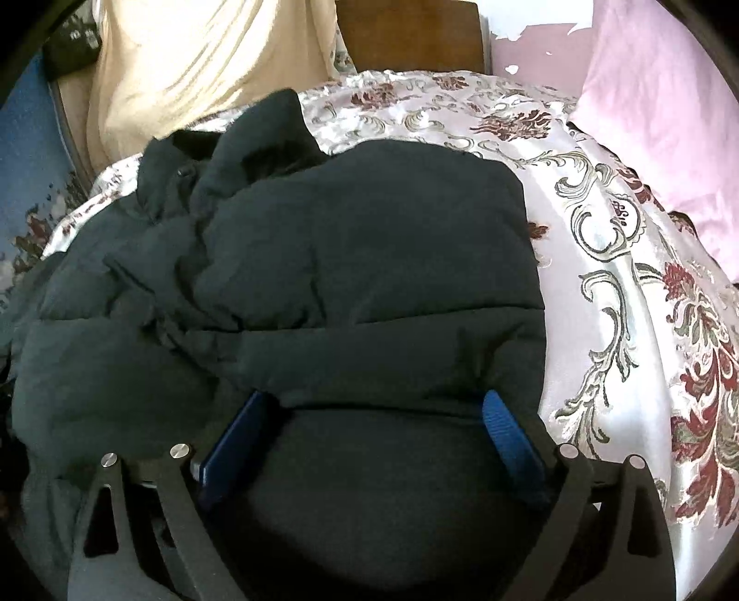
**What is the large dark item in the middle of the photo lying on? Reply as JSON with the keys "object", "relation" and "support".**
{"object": "dark padded jacket", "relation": "on", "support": "shiny floral-patterned fabric"}

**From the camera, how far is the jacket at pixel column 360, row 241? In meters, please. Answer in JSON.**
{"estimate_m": 0.124}

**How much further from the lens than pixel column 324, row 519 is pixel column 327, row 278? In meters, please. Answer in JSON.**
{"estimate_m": 0.050}

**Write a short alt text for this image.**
Gripper over a dark padded jacket on floral fabric

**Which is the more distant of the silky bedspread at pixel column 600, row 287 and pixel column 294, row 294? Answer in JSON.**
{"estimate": "silky bedspread at pixel column 600, row 287"}

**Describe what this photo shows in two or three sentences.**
A dark, padded garment fills most of the view, resting on shiny pale fabric with a floral and scroll pattern. Pink fabric is at the upper right and cream-yellow fabric at the upper left, with a brown panel behind. Two dark gripper fingers with blue pads reach in from the bottom edge.

